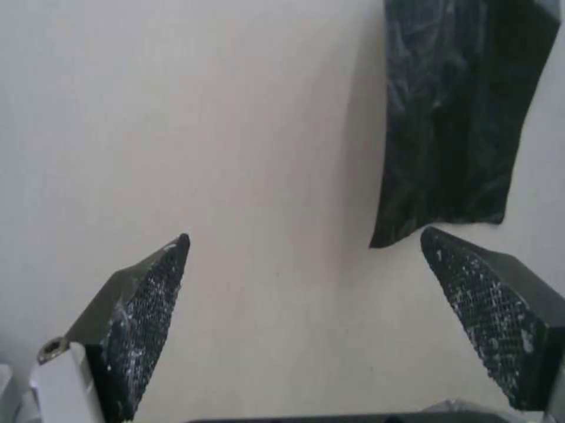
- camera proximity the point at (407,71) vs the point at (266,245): The point at (407,71)
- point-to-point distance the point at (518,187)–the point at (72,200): 74.7cm
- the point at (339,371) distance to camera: 58.3cm
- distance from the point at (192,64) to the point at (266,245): 24.6cm
